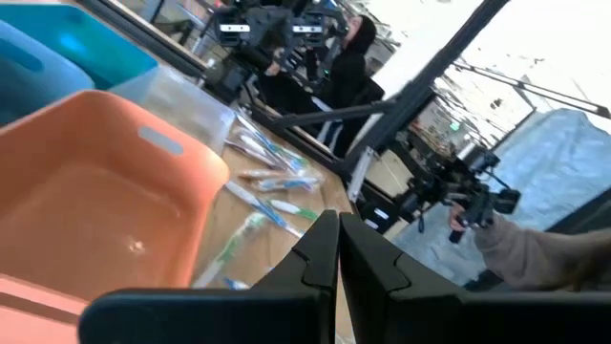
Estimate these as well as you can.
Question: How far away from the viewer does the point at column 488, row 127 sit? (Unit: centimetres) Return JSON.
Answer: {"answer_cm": 381.8}

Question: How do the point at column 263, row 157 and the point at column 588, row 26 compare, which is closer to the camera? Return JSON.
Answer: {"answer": "point at column 263, row 157"}

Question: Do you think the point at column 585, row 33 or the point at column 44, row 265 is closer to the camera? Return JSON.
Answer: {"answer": "point at column 44, row 265"}

